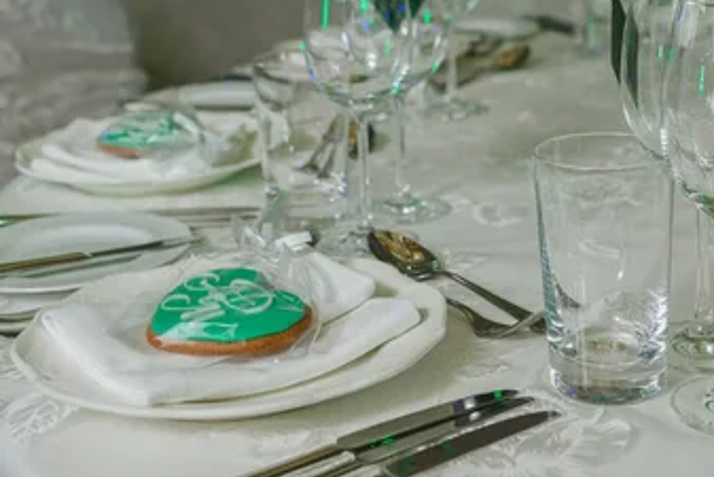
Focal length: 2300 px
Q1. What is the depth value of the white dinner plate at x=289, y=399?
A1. About 112.4 cm from the camera.

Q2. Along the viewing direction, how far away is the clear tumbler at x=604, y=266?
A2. Roughly 116.1 cm.

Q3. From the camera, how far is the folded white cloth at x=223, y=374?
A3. Approximately 114.4 cm.

